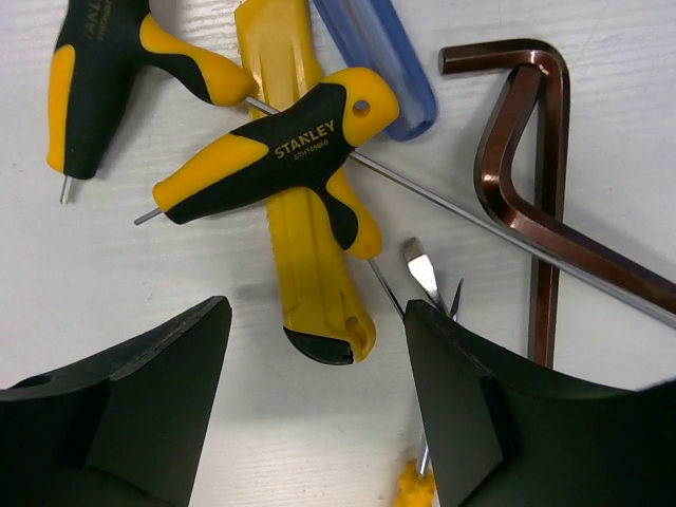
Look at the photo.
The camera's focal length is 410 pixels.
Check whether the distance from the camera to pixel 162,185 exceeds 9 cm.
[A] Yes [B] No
A
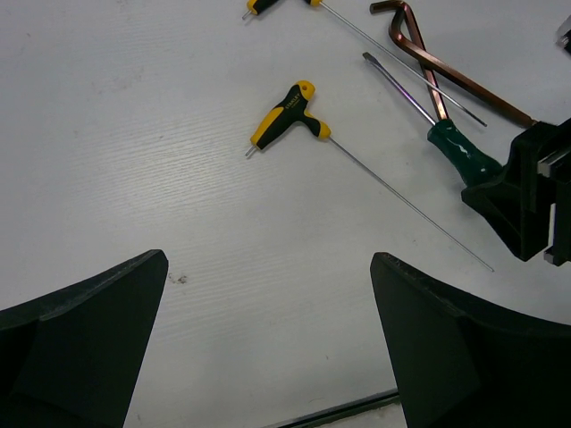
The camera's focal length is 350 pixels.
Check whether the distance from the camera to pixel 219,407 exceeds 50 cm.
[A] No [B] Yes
A
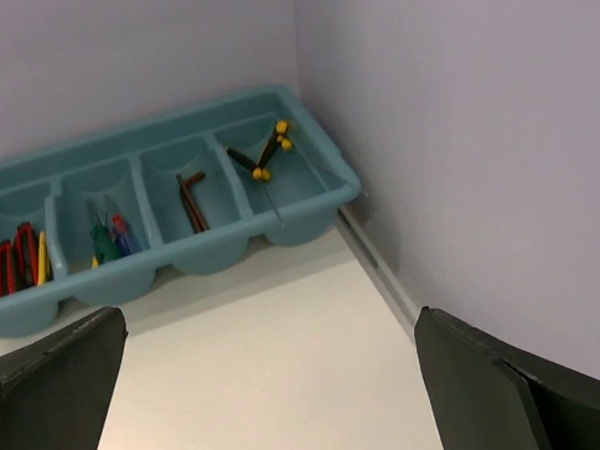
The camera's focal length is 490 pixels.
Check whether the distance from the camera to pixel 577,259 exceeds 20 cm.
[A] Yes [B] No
A
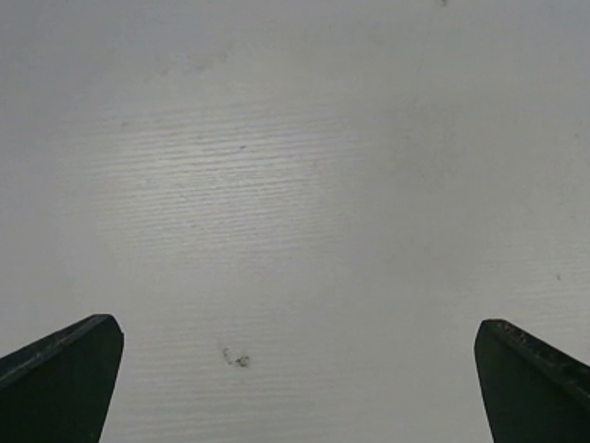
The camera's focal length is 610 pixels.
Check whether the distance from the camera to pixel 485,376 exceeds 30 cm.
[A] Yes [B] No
B
